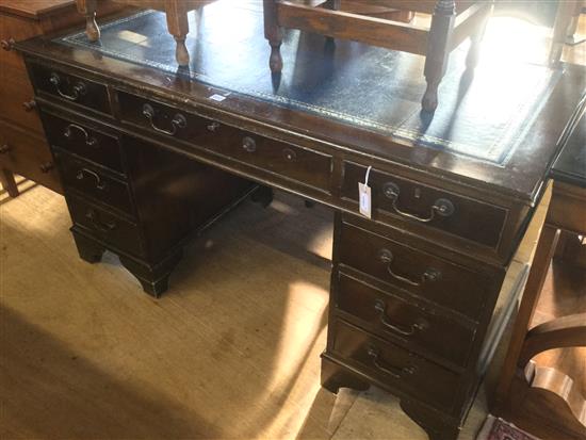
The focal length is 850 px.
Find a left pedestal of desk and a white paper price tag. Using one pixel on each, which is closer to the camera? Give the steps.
Left pedestal of desk: at (126, 180), depth ≈ 201.9 cm
White paper price tag: at (364, 196), depth ≈ 157.4 cm
Depths: 157.4 < 201.9
Closer to the camera: white paper price tag
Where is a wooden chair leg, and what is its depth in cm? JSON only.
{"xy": [525, 311], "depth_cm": 176.4}
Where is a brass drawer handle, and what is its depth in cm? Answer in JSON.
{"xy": [437, 207], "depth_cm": 150.0}
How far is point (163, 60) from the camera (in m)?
1.840
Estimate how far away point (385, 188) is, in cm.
154.6
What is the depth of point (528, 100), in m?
1.652
